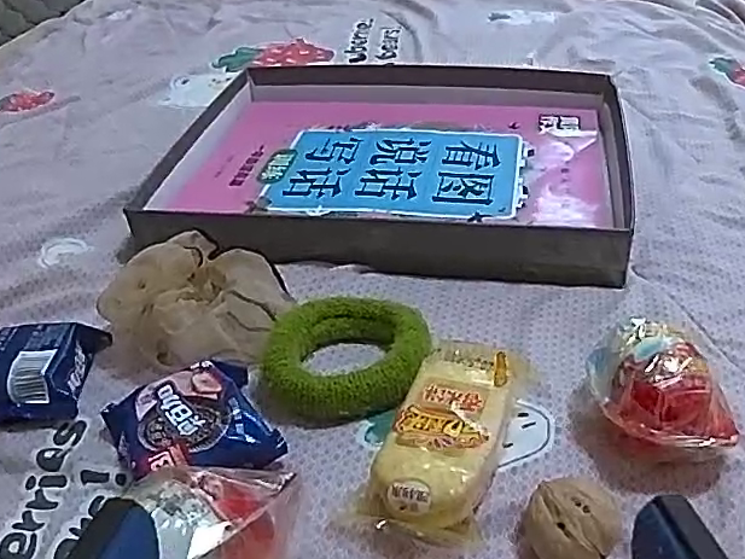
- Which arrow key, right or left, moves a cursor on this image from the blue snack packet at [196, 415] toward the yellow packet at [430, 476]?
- right
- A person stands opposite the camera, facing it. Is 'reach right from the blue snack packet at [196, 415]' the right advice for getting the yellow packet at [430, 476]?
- no
